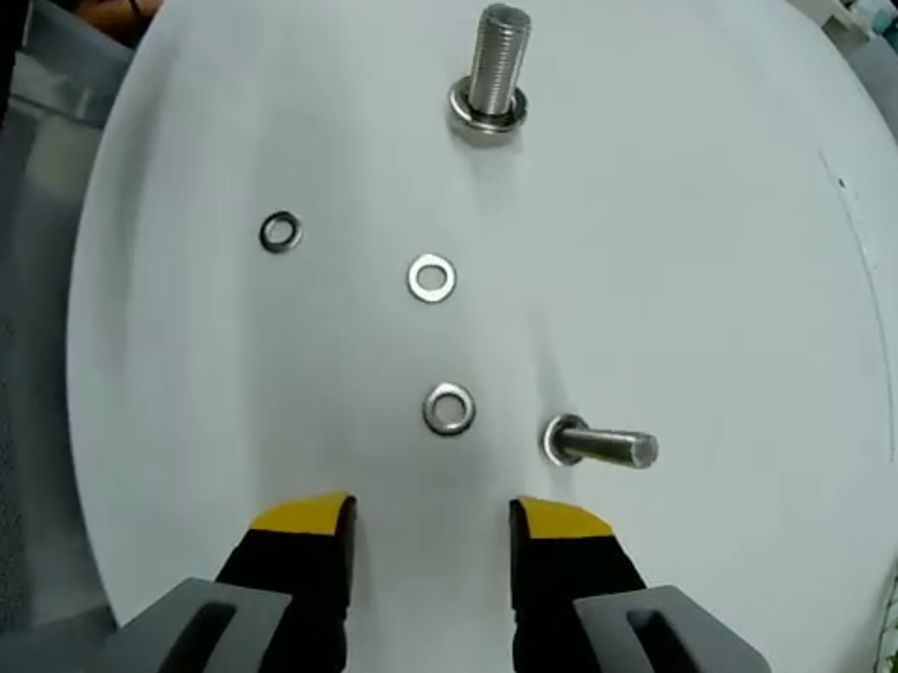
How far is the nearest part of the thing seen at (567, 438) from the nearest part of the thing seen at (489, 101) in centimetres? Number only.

11.7

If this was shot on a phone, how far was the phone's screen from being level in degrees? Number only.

12

